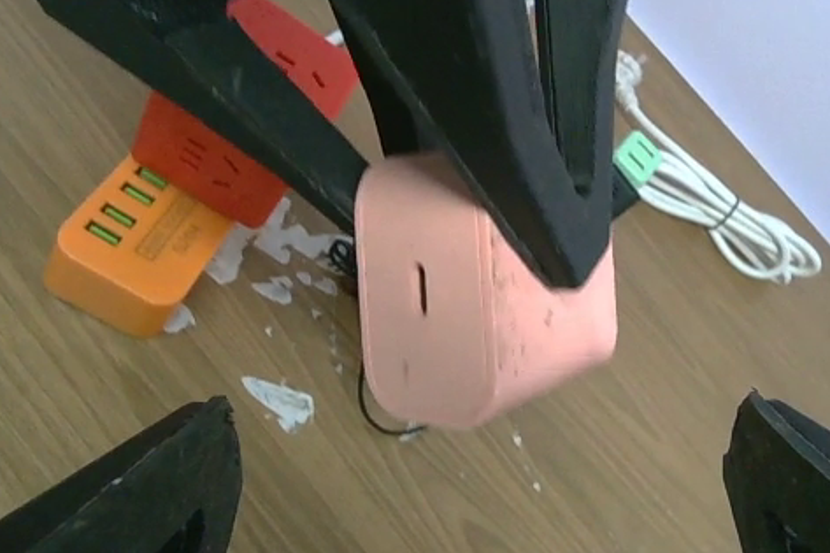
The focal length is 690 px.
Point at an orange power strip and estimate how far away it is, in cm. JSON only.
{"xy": [137, 244], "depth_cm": 25.4}
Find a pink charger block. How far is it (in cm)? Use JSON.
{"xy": [469, 337], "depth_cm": 10.2}
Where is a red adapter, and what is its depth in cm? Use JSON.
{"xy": [176, 148], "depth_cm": 25.8}
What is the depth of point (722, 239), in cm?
53.9
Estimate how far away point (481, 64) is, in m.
0.076
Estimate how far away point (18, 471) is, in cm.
22.4
